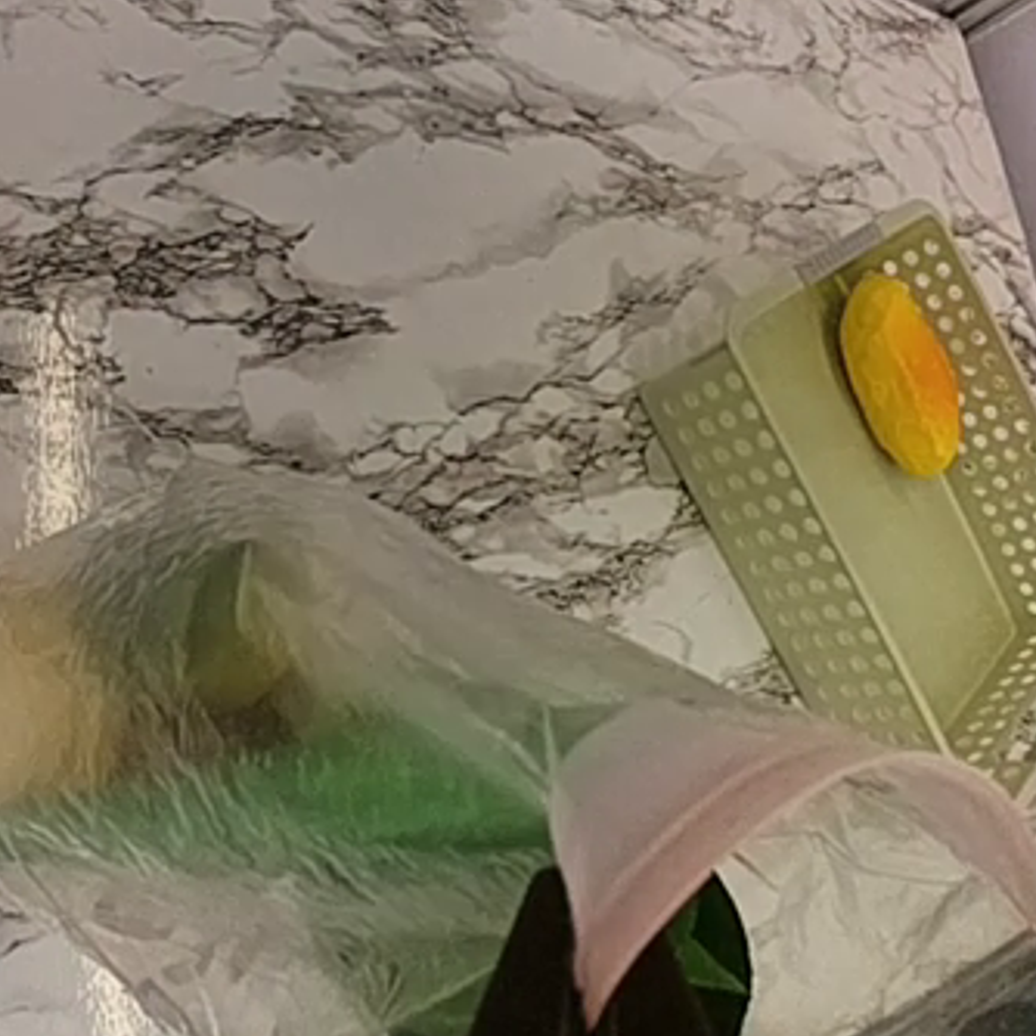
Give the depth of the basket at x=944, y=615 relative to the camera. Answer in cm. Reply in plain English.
In this image, the depth of the basket at x=944, y=615 is roughly 59.3 cm.

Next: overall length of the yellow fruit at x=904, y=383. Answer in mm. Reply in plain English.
End to end, the yellow fruit at x=904, y=383 spans about 120 mm.

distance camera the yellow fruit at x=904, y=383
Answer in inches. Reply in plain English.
In camera coordinates, the yellow fruit at x=904, y=383 has a depth of 22.4 in.

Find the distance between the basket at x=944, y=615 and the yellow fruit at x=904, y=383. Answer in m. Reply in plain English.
In the real scene, the basket at x=944, y=615 and the yellow fruit at x=904, y=383 are separated by 0.147 m, point to point.

